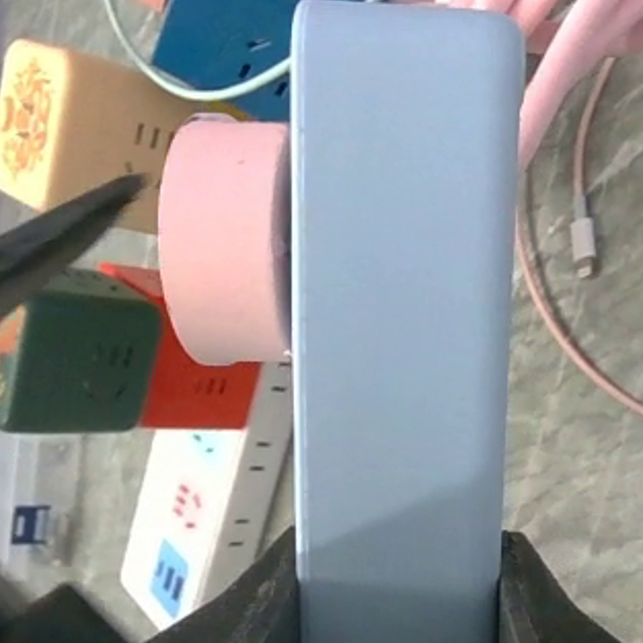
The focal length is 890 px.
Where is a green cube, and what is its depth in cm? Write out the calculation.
Pixel: (54, 372)
Opposite edges: (9, 430), (143, 296)
Size in the image = sqrt((143 - 9)^2 + (430 - 296)^2) = 190 px
Physical size ≈ 7.1 cm
Depth = focal length * physical size / size in the image = 890 * 7.1 / 190 = 33.3 cm
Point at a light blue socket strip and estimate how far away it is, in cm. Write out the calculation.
Pixel: (405, 91)
Opposite edges: (297, 463), (502, 468)
Size in the image = sqrt((502 - 297)^2 + (468 - 463)^2) = 205 px
Physical size ≈ 2.6 cm
Depth = focal length * physical size / size in the image = 890 * 2.6 / 205 = 11.3 cm
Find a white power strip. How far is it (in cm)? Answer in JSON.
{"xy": [212, 475], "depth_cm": 44.2}
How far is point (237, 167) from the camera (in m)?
0.113
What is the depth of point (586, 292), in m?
0.322
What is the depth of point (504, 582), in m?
0.113
